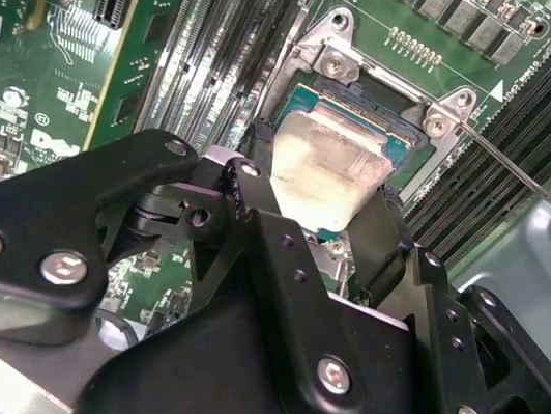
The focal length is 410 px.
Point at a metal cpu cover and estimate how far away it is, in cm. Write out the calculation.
Position in the image: (331, 164)
Edge pixels: (274, 146), (370, 194)
Span in pixels = √((370 - 274)² + (194 - 146)²) = 107 px
Physical span ≈ 3.9 cm
Distance = focal length · physical span / span in pixels = 410 · 3.9 / 107 = 14.9 cm
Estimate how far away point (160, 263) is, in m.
0.204
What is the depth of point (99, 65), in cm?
14.8
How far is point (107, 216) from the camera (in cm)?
8.0
